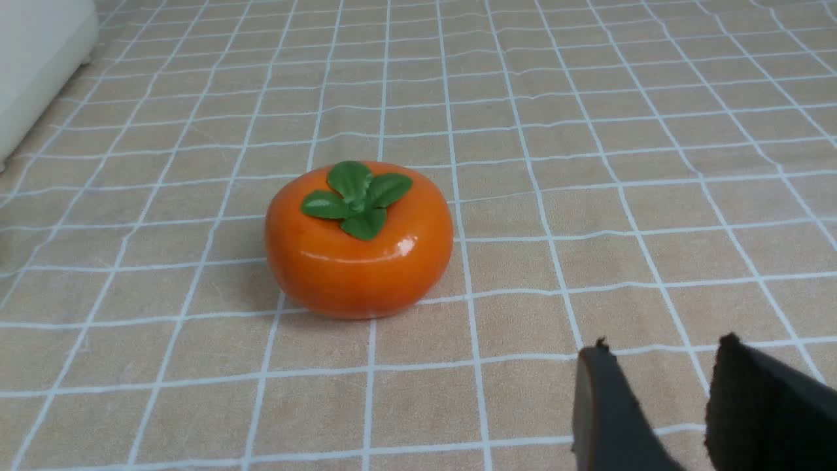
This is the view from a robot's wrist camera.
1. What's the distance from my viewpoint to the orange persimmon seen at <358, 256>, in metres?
0.253 metres
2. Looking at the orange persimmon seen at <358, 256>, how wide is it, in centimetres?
8.6 centimetres
